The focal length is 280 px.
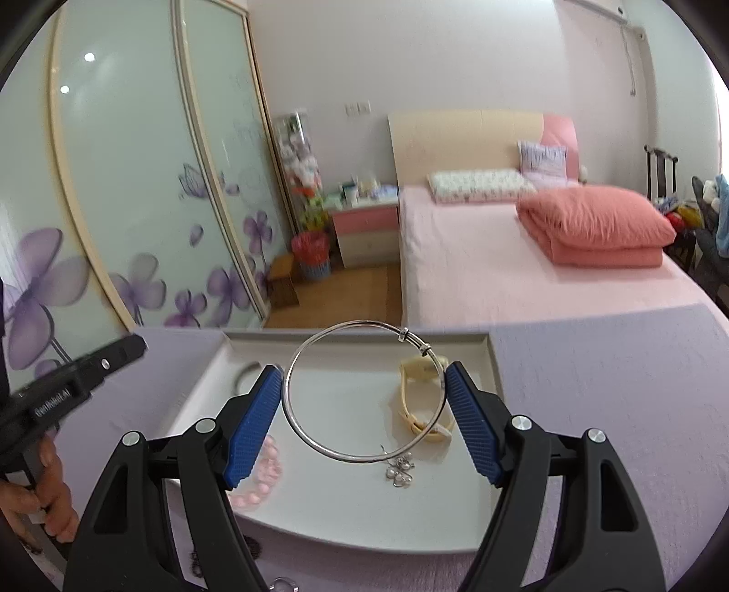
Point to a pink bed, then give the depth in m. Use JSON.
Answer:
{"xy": [524, 273], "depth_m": 0.897}

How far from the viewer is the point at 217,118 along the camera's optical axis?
1201 mm

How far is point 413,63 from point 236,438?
220.4 centimetres

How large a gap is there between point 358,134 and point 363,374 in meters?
1.971

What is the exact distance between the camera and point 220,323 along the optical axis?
51.15 inches

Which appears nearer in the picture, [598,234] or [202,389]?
[202,389]

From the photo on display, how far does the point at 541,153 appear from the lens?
4.943 feet

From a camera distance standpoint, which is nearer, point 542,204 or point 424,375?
point 424,375

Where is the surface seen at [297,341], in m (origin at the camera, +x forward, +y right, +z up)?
(0.322, -0.078, -0.054)

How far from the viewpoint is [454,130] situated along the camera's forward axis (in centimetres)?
165.3

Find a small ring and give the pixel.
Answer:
(283,585)

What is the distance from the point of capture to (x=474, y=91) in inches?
59.02

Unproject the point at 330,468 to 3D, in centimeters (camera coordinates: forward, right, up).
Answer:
(20.7, -2.9, -14.8)

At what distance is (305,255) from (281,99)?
1.242 m

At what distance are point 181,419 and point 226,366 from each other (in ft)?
0.321

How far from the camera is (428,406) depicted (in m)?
0.243

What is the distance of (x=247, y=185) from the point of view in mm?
1562

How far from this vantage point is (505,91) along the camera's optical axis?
1447 mm

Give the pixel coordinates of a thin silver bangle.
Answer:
(365,456)

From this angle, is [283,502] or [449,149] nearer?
[283,502]
